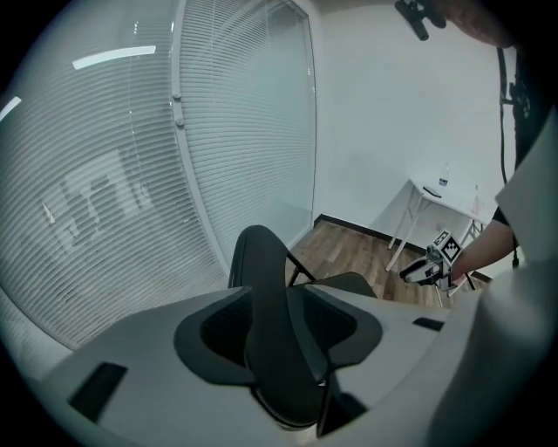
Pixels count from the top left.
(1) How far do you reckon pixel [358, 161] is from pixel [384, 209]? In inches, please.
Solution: 22.4 inches.
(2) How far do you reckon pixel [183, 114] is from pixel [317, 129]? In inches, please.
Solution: 44.0 inches.
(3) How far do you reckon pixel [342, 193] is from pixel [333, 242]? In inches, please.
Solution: 22.2 inches.
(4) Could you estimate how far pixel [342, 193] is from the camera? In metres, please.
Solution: 1.400 metres.
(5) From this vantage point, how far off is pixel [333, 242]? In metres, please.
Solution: 1.381 metres.
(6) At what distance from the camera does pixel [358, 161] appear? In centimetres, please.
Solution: 113.0 centimetres.
